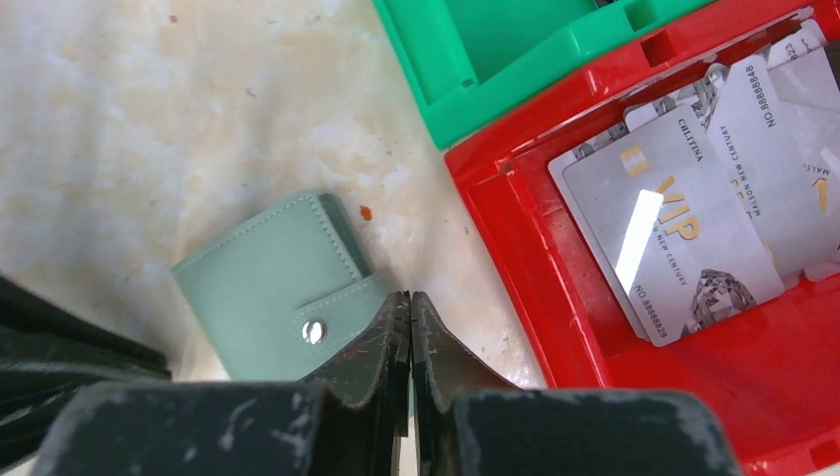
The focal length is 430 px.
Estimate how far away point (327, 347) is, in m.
0.18
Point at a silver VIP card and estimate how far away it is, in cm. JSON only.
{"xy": [649, 188], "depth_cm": 17.1}
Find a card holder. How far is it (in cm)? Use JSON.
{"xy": [284, 292], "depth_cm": 18.1}
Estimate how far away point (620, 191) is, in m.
0.17
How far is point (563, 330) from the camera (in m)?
0.15
